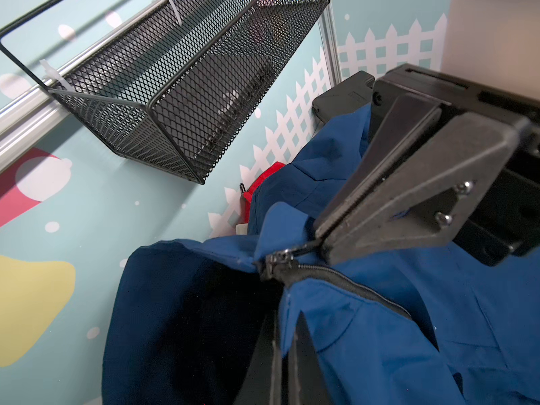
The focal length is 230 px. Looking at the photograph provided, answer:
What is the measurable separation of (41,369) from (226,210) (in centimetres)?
31.6

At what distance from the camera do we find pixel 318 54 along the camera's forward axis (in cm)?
69.0

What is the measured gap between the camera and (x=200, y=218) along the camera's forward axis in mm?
440

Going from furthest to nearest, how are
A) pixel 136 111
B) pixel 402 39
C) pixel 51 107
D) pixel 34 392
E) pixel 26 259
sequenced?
pixel 402 39
pixel 34 392
pixel 26 259
pixel 51 107
pixel 136 111

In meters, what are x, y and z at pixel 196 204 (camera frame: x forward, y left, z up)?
(0.429, 0.135, -0.003)

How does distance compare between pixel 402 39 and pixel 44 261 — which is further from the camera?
pixel 402 39

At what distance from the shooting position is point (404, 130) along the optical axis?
92 mm

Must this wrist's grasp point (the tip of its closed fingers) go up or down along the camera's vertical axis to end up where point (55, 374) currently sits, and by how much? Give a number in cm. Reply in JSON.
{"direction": "down", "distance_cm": 14.9}

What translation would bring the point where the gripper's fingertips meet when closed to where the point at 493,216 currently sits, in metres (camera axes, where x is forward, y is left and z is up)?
(0.007, -0.102, 0.042)

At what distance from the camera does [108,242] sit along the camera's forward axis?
325 mm

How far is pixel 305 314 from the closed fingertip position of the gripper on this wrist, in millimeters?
11

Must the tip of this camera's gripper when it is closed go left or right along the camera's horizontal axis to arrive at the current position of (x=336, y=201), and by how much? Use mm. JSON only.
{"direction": "right", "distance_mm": 21}

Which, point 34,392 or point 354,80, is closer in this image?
point 34,392

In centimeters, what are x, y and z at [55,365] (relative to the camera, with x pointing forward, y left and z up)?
(29.9, 26.2, -18.6)

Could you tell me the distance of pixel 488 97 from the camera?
0.09m

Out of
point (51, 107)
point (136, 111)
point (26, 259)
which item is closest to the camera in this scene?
point (136, 111)

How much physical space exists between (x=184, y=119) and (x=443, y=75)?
172mm

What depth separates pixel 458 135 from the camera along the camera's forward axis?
3.05 inches

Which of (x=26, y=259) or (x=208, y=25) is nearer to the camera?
(x=26, y=259)

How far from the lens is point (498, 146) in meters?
0.07

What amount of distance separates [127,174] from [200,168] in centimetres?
18.1

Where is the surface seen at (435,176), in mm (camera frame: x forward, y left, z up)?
(74, -57, 8)

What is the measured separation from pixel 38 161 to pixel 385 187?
13.56 inches

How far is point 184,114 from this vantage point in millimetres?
183

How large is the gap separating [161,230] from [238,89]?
260mm

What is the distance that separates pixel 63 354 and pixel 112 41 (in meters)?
0.36

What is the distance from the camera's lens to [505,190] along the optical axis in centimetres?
9.4
